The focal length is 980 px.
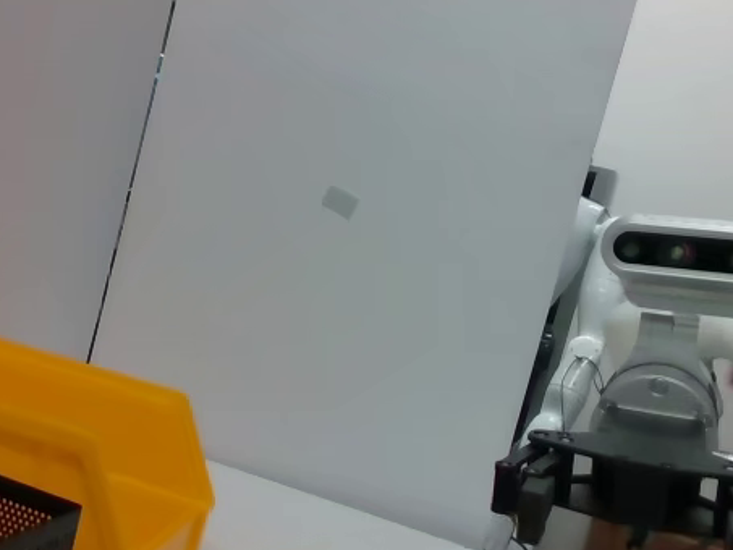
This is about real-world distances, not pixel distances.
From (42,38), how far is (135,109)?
0.170 m

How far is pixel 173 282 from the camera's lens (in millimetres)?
933

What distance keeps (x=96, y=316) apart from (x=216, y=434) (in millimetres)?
165

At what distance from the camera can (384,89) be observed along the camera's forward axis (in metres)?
0.885

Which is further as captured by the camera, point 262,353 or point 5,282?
point 262,353

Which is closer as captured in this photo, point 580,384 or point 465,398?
point 465,398

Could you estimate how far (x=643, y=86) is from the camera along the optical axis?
8.769 ft

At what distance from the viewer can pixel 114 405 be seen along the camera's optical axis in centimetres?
59.9

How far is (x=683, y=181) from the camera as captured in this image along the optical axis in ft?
8.726

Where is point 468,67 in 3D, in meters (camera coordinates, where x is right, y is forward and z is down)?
(0.088, 0.870, -0.181)

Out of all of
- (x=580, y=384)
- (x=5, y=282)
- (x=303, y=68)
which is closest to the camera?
(x=5, y=282)

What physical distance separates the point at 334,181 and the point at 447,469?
28.0cm

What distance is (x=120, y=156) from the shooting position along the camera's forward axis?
91.2 cm

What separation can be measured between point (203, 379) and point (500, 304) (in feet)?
0.945

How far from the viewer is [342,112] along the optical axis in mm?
894

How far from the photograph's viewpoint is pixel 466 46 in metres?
0.869

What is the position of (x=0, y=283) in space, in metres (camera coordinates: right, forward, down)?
(-0.291, 0.778, 0.007)

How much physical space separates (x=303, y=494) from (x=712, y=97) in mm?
2102

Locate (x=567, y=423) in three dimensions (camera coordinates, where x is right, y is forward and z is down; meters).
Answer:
(0.469, 2.331, 0.348)

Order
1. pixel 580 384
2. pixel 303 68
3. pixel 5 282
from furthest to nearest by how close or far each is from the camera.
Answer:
1. pixel 580 384
2. pixel 303 68
3. pixel 5 282

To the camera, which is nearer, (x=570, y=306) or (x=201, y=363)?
(x=201, y=363)

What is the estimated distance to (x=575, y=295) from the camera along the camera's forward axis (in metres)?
2.484

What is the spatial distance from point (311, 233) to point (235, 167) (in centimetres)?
9.6
